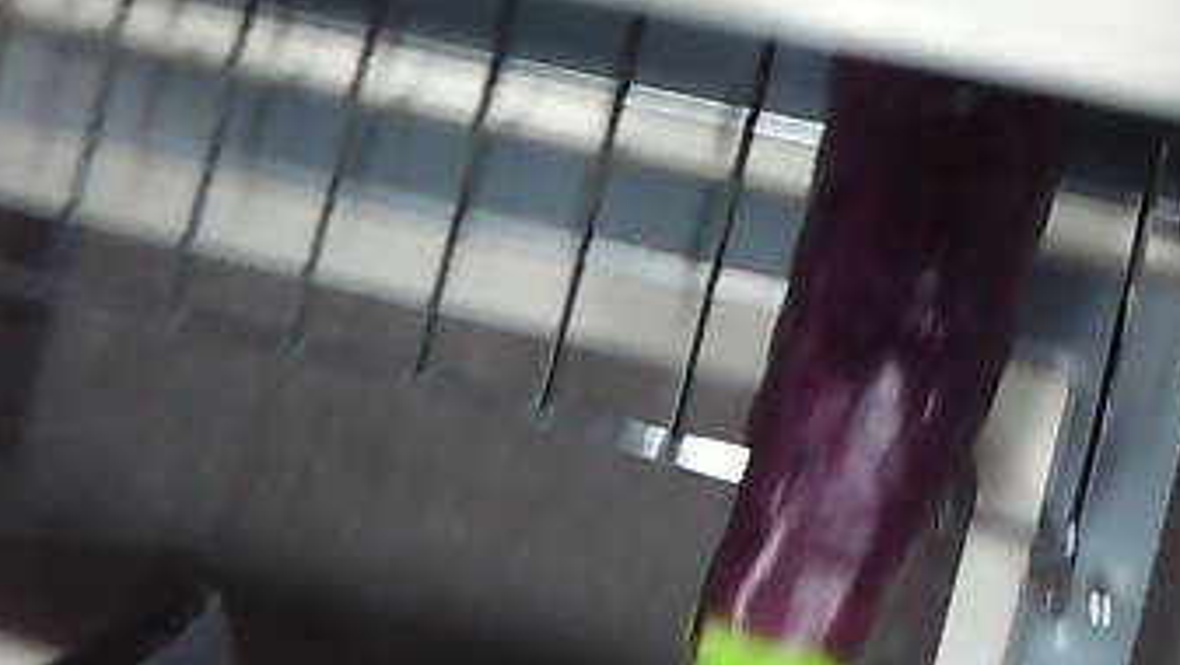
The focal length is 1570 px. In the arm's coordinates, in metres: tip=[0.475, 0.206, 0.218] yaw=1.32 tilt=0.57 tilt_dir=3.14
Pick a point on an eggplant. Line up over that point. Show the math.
Eggplant: at (936, 166)
Going straight down, the gripper lands at: (880, 622)
Error right in the image ≈ 0.010 m
Error up in the image ≈ 0.063 m
Image right, in the arm's axes = (cos(yaw), sin(yaw)) = (cos(1.32), sin(1.32)) = (0.248, 0.969)
Image up, in the arm's axes = (-sin(yaw), cos(yaw)) = (-0.969, 0.248)
Move = error right × image right + error up × image up = 0.010 × (0.248, 0.969) + 0.063 × (-0.969, 0.248) = (-0.059, 0.025) m
Target = tip + move = (0.475, 0.206) + (-0.059, 0.025) = (0.416, 0.231) m
Length of the move = √((-0.059)² + 0.025²) = 0.064 m
Lined up to begin with (within 0.02 m)? 0.064 ≥ 0.02, so no
